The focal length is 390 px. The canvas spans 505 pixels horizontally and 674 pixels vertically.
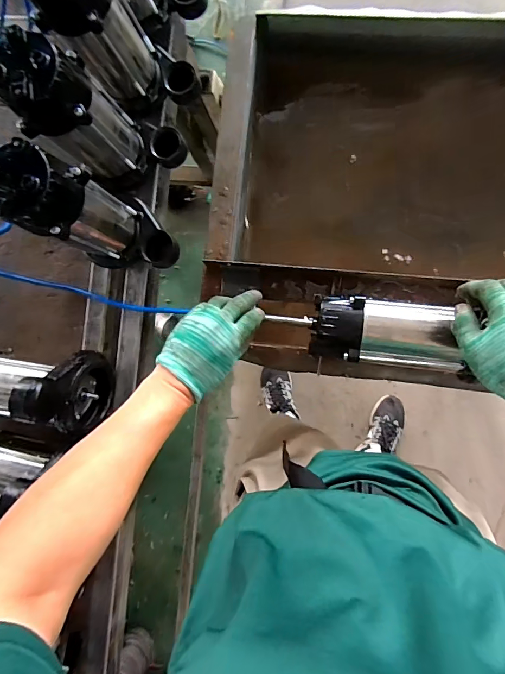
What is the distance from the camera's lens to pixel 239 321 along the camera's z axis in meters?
0.488

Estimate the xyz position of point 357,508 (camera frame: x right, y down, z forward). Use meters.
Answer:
(0.097, 0.157, 0.370)

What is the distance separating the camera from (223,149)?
0.629 meters

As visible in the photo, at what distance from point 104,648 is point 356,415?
939 millimetres

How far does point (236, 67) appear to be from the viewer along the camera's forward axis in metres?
0.620

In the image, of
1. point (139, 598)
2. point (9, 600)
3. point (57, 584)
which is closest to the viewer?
point (9, 600)

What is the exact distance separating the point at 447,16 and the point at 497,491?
1261 mm

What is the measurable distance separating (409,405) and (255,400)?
0.523 m

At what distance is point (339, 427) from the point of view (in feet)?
4.436

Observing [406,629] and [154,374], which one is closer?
[406,629]

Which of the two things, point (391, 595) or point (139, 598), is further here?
point (139, 598)

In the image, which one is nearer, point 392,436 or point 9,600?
point 9,600

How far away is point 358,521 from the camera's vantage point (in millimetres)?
357

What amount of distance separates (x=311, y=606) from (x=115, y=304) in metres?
0.513

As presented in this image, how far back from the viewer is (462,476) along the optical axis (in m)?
1.259

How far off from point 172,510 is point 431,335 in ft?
4.099

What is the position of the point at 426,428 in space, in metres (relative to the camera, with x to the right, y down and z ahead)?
(0.574, 0.299, 1.294)

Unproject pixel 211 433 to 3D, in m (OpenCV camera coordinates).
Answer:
(-0.142, 0.334, 1.417)

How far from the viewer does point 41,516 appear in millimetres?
345

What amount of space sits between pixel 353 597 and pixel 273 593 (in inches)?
2.22

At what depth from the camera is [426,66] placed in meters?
0.665

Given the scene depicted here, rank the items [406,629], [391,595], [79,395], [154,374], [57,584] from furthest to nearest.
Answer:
[79,395] > [154,374] > [57,584] > [391,595] > [406,629]

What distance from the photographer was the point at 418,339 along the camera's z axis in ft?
1.643
